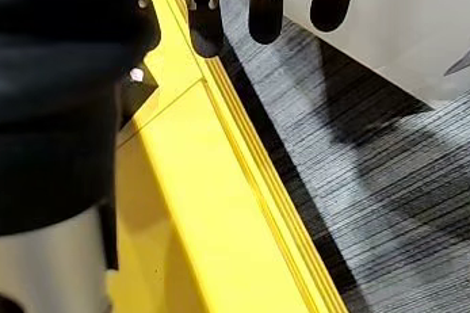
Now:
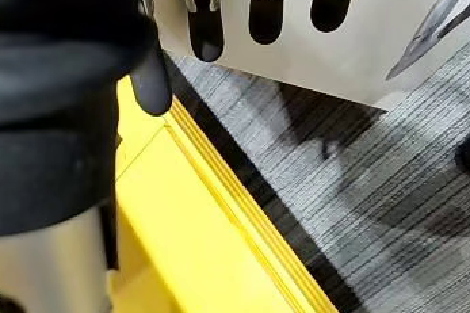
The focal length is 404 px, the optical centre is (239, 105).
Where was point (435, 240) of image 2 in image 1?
[444, 240]
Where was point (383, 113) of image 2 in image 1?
[422, 107]
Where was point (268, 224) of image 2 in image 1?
[285, 196]
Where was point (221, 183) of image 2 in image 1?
[247, 147]
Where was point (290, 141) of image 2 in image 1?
[319, 119]
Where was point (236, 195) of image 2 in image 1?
[259, 163]
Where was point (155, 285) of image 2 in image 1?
[167, 229]
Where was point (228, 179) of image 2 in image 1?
[254, 145]
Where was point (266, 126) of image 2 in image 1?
[298, 100]
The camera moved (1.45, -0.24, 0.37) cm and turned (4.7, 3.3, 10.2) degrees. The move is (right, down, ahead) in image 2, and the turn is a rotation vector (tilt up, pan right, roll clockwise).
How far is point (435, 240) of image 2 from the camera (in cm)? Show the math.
Same point in image 1: (444, 240)
Lens distortion: small
With the camera's turn undone = (444, 240) rotated by (-4.7, -3.3, -10.2) degrees = (444, 236)
Parallax in x = 444 - 435 = 9 px, too small to triangulate
Depth ~ 51.9 cm
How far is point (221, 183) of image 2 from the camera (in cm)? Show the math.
Same point in image 1: (247, 147)
Lens distortion: small
With the camera's turn undone = (247, 147) rotated by (-4.7, -3.3, -10.2) degrees = (234, 181)
Parallax in x = 234 - 221 = 13 px
Pixels from centre = 234 - 239 = -5 px
Depth = (focal length * move right - pixels from centre * move ahead) / parallax = (404 * 1.45 - (-5) * 0.37) / 13 = (585.8 - (-1.85)) / 13 = 587.65 / 13 = 45.2 cm
